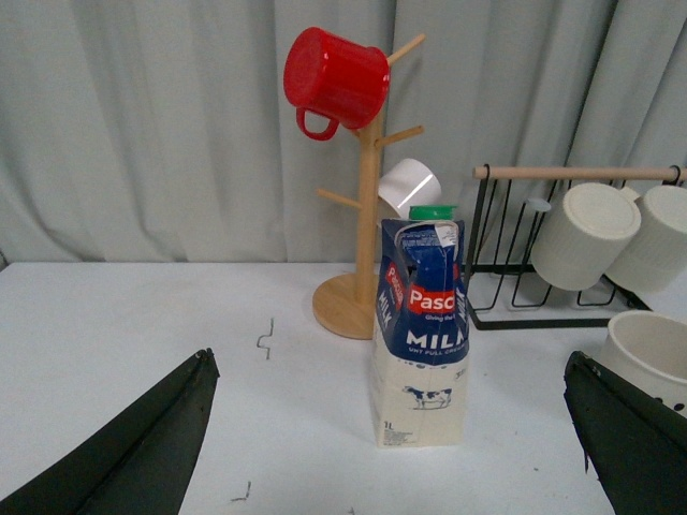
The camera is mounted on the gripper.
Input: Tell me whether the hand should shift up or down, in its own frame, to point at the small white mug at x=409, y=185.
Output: down
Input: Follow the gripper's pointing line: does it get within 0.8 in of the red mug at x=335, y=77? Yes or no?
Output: No.
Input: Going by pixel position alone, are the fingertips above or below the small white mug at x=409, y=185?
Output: Below.
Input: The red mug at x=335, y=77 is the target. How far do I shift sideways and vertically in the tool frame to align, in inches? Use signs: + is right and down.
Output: (-0.6, -1.1)
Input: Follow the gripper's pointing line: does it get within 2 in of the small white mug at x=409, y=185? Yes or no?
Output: No.
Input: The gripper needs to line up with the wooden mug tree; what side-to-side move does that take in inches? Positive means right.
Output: -0.3
